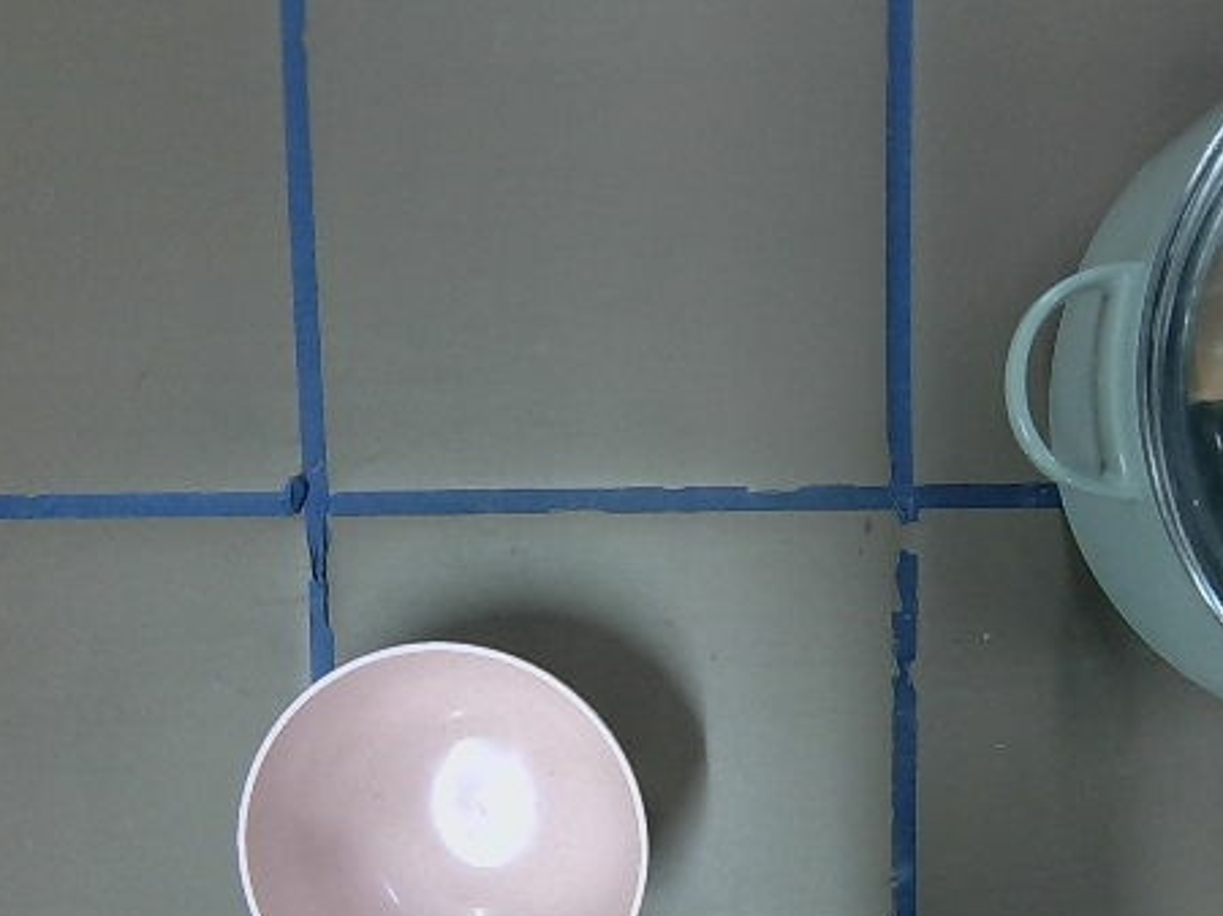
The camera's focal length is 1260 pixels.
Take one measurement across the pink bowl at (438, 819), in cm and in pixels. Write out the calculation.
Real size ≈ 14.4 cm
Opposite edges: (240, 846), (645, 846)
Size in the image = 645 - 240 = 405 px
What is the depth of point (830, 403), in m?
0.507
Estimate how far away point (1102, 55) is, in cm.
49.2
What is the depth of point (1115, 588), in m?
0.456
